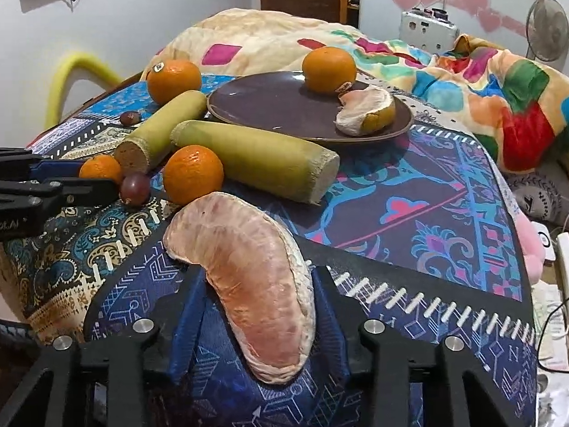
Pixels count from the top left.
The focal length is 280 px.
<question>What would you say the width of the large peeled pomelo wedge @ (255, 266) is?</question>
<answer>3.9 centimeters</answer>
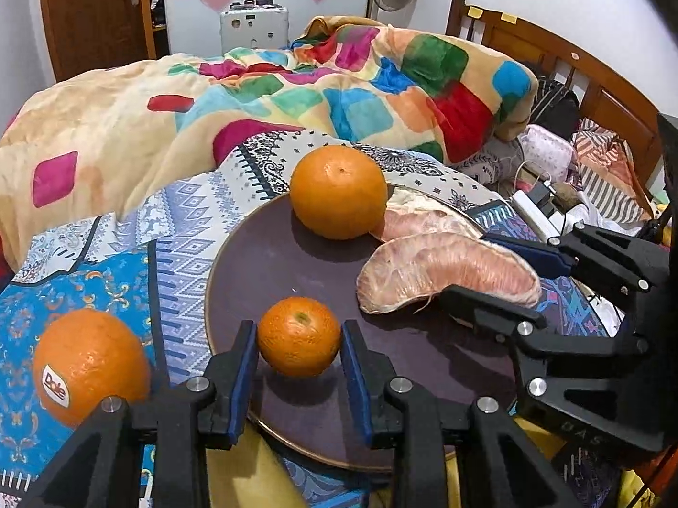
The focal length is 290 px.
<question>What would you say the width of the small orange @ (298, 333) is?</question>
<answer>3.2 centimeters</answer>
